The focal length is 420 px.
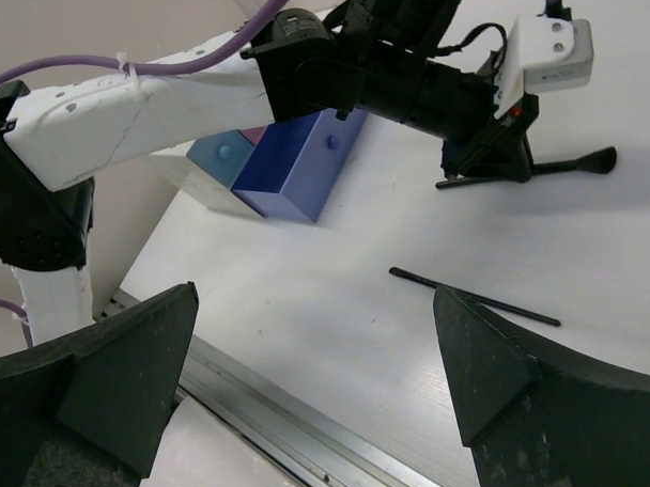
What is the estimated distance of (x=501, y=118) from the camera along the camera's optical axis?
1.064 feet

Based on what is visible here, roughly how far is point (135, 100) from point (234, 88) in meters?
0.067

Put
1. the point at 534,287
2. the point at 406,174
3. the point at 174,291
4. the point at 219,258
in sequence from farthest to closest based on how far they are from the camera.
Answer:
the point at 219,258, the point at 406,174, the point at 534,287, the point at 174,291

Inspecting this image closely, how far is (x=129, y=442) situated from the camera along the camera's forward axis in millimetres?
103

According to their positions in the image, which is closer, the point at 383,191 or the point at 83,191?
the point at 83,191

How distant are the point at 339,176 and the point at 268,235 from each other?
134 mm

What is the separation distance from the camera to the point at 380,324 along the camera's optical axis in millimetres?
442

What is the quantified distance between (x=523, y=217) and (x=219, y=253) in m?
0.446

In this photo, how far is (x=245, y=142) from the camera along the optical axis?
591 mm

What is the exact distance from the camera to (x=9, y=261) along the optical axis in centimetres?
32.3

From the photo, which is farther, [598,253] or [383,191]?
[383,191]

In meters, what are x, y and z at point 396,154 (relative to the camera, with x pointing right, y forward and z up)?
(0.094, 0.552, 0.118)

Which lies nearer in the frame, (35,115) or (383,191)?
(35,115)

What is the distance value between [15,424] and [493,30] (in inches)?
25.78

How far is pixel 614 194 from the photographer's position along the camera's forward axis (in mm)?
370

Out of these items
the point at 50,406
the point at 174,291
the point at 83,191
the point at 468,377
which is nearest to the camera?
the point at 50,406

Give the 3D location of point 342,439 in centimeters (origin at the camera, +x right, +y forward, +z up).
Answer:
(1.7, 40.9, -19.2)

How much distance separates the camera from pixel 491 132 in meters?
0.338

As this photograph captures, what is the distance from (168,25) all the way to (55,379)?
0.937m

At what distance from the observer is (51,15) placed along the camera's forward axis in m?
0.707

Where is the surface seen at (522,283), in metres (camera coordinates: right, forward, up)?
(0.180, 0.379, -0.037)

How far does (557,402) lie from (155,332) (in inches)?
3.87

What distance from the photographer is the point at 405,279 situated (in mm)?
451
